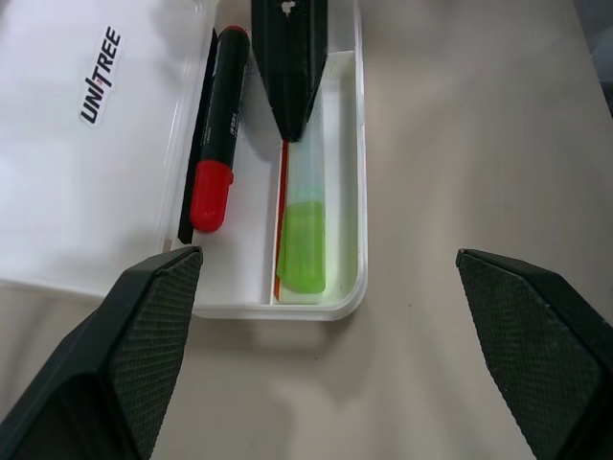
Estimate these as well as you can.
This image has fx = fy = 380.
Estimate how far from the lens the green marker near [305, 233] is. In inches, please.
~6 inches
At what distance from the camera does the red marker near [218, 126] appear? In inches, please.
~7 inches
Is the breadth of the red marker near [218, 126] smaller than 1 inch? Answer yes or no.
yes
